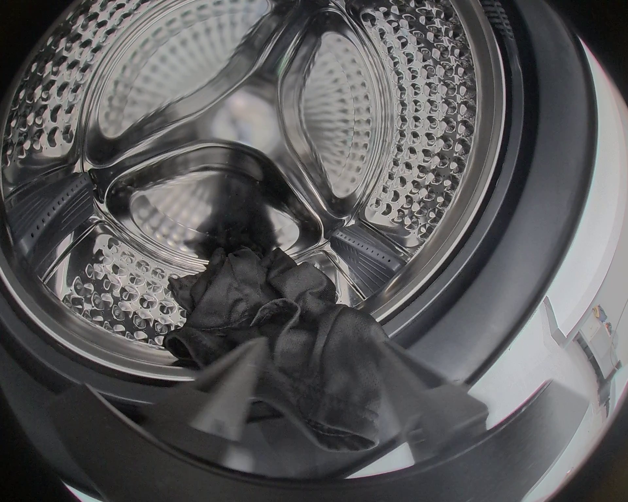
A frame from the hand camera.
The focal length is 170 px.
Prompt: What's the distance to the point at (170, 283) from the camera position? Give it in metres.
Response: 0.198 metres

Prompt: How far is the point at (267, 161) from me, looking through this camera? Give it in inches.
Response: 8.3 inches

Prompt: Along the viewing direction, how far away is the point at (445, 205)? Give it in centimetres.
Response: 18.8 centimetres

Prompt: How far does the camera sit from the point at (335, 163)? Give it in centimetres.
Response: 27.3 centimetres

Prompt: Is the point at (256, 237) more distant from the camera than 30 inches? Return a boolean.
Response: false

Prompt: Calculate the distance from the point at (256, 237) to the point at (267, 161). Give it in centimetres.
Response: 13.6 centimetres

